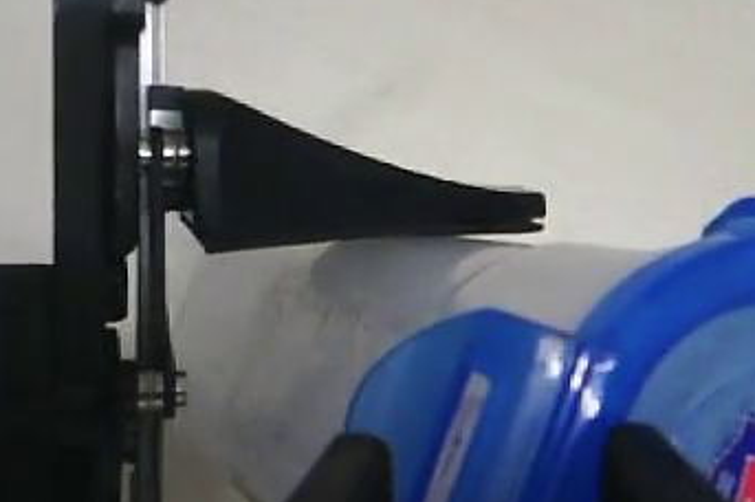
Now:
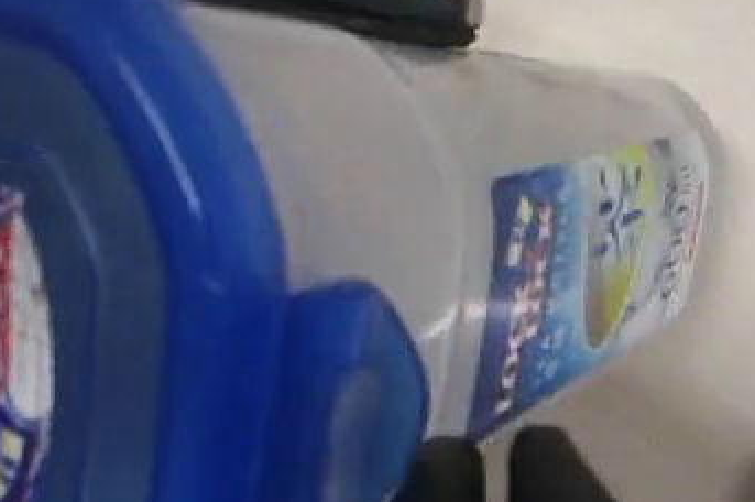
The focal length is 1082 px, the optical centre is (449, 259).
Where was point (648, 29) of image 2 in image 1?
[599, 230]
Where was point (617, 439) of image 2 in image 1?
out of view
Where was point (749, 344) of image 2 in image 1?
out of view
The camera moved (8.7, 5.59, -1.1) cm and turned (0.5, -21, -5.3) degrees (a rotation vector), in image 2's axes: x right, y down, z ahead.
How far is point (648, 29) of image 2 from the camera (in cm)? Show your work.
Match in image 1: (599, 230)
Lens distortion: small
Corrected for the turn = (599, 230) rotated by (-0.5, 21, 5.3) degrees = (1047, 272)
Parallax in x = 1047 − 648 = 399 px
Pixels from centre = 1047 − 449 = 598 px
Depth = (focal length × move right − pixels from centre × move ahead) ÷ parallax = (1082 × 8.7 − 598 × (-1.1)) ÷ 399 = (9413.4 − (-657.8)) ÷ 399 = 10071.2 ÷ 399 = 25.2 cm
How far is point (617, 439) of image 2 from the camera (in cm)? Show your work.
Match in image 1: out of view, so can't triangulate
Depth by eye ≈ 25.2 cm
